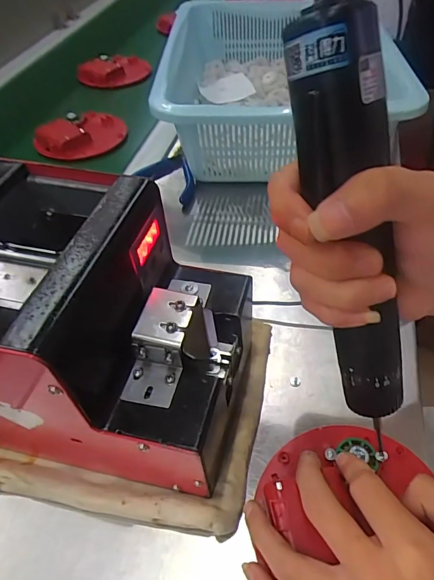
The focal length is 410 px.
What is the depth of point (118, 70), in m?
0.694
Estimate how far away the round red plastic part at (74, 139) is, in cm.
56.4
